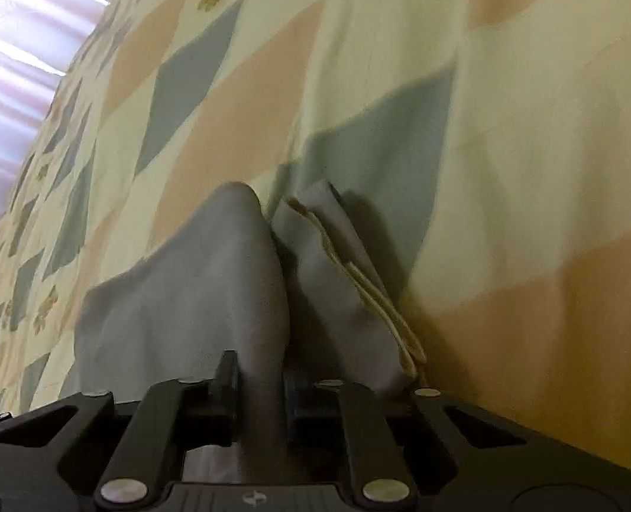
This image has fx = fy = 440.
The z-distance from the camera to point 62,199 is 63.7 centimeters.
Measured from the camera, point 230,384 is 10.3 centimeters away.
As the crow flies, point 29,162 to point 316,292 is 123.1 centimeters.
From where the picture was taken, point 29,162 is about 103.3 centimeters away.
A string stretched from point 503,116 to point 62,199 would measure 68.4 centimeters.
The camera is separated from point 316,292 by 14.0 centimeters.
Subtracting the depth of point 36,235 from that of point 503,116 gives -53.3 centimeters.
